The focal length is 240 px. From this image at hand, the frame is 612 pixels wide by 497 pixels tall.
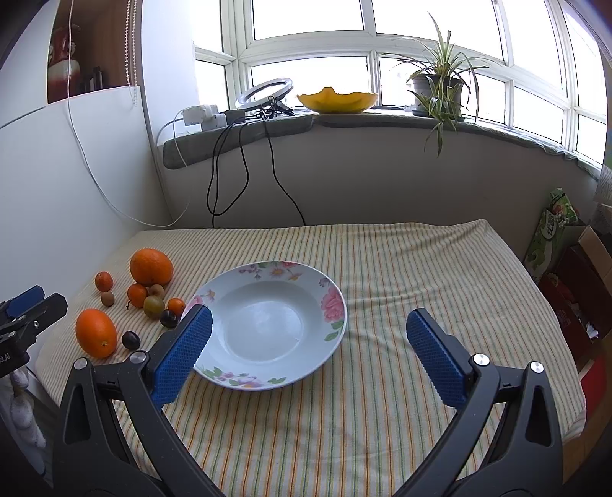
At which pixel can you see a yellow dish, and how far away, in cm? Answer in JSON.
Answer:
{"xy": [337, 100], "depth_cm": 42.7}

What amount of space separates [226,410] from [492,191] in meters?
0.695

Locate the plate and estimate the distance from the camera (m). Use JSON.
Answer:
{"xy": [328, 305], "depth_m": 0.241}

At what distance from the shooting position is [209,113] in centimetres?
49.7

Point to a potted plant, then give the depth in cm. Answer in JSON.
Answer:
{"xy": [439, 88], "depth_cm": 30.9}

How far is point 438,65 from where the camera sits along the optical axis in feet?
1.186

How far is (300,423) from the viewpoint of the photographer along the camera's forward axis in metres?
0.152

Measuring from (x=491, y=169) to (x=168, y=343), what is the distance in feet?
2.190

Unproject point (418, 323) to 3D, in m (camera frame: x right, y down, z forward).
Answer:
(0.049, 0.037, 0.092)

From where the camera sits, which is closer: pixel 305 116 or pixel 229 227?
pixel 305 116

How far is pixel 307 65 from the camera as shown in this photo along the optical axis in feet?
3.227

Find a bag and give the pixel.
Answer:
[555,226]

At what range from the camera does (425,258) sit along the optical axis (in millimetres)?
323

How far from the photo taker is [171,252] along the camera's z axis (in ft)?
1.303

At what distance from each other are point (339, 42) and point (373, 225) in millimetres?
1067

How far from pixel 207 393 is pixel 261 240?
0.276 metres

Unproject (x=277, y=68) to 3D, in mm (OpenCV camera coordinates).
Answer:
(-157, -923, 1004)

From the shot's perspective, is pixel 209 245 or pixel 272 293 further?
pixel 209 245

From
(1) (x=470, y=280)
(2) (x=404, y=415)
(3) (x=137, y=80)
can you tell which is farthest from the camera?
(3) (x=137, y=80)

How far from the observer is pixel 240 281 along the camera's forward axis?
0.289m

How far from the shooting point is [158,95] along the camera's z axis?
493 millimetres
